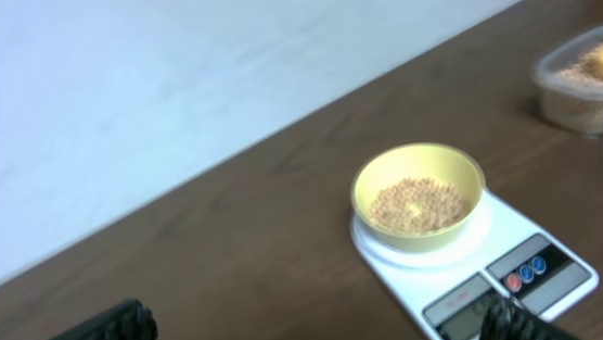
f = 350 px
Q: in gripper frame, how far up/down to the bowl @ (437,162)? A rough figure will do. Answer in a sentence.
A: Shift 62mm down.
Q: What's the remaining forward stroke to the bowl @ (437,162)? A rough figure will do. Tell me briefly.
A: Looks like 284mm.
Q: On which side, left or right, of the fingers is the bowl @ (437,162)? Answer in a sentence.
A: I'm going with right.
